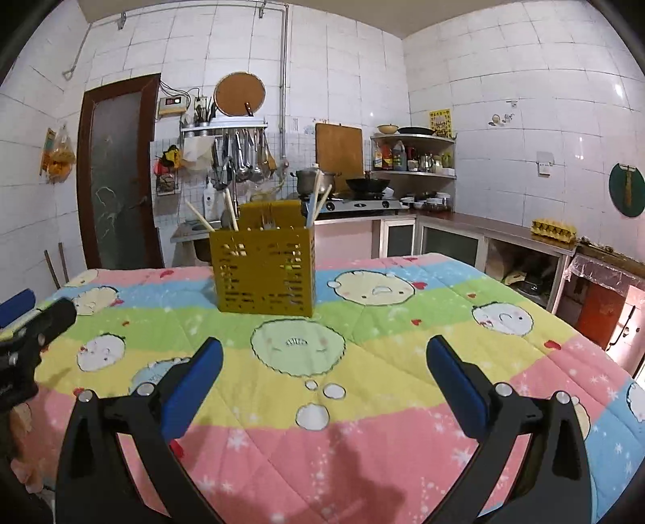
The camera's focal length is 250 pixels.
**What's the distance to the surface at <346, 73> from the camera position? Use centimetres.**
Somewhere near 167.1 centimetres.

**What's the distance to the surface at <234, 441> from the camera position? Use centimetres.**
Somewhere near 15.2 centimetres.

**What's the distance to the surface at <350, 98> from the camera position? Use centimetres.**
Somewhere near 176.1 centimetres.

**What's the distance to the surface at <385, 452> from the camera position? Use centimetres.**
Somewhere near 14.3 centimetres.

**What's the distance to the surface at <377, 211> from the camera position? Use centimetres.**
Somewhere near 156.0 centimetres.

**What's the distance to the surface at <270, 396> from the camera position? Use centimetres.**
Somewhere near 20.7 centimetres.

